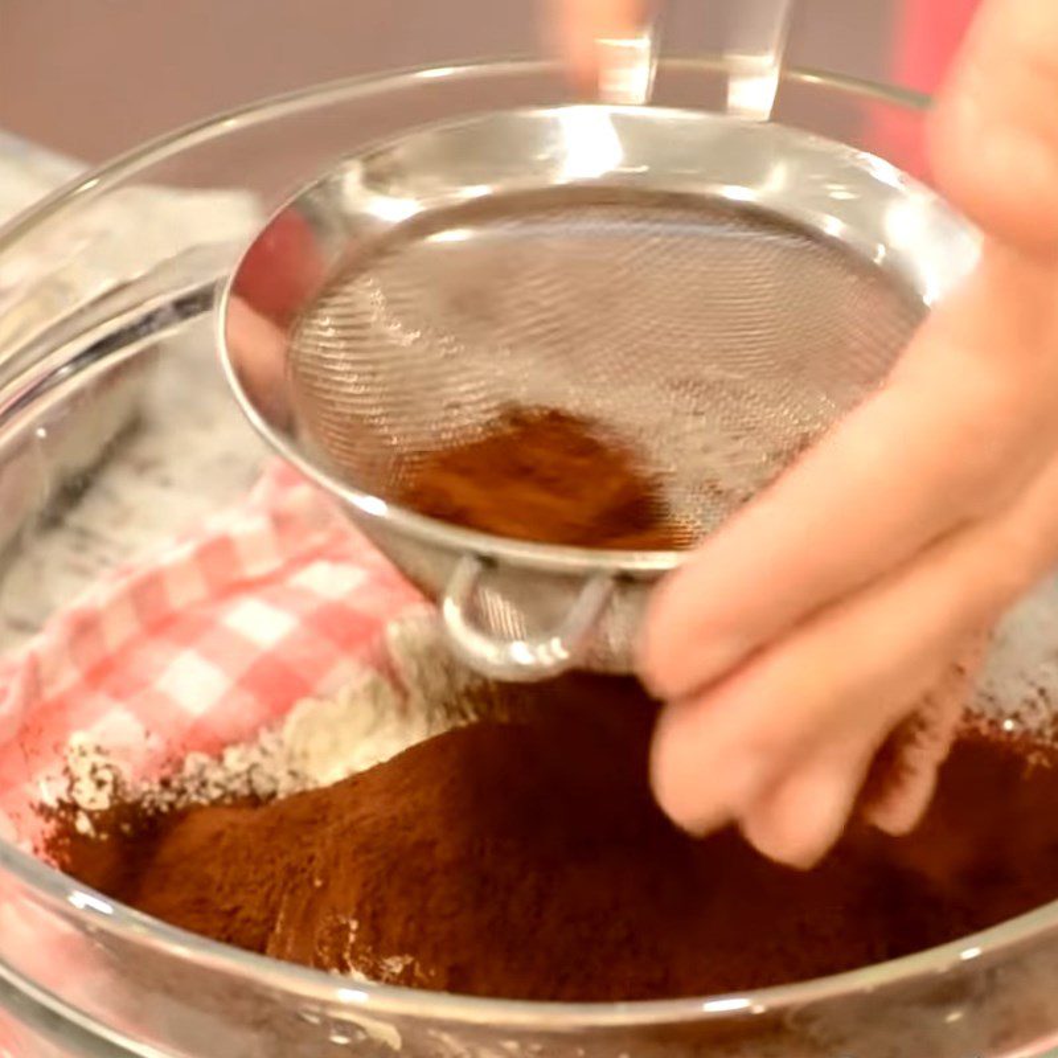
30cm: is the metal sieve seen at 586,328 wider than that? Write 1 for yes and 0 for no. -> 0
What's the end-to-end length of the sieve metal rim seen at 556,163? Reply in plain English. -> 15.0cm.
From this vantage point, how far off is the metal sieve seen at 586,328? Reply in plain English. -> Its depth is about 57.2cm.
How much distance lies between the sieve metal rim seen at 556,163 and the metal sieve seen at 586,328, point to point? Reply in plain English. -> ~3.5cm
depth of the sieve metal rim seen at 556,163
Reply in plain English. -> Approximately 57.2cm.
